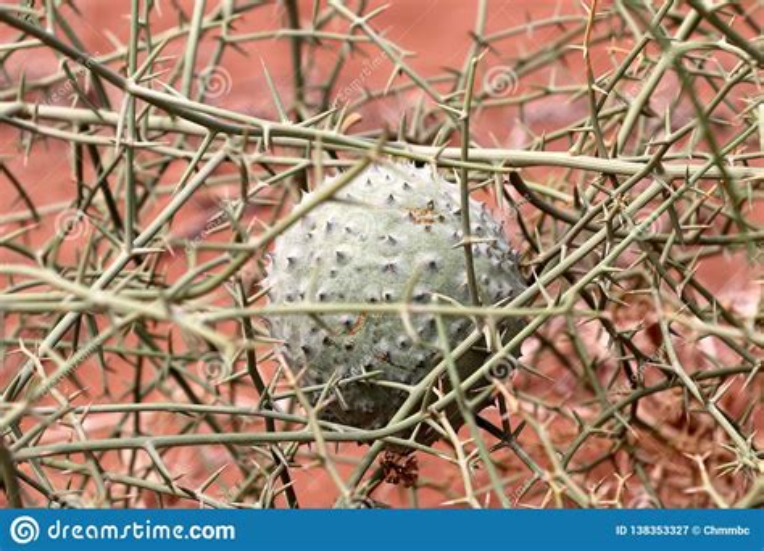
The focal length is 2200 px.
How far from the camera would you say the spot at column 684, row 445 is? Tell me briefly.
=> That's 1286 millimeters.
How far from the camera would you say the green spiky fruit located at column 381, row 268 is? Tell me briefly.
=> That's 979 millimeters.
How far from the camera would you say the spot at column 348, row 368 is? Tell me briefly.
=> That's 989 millimeters.
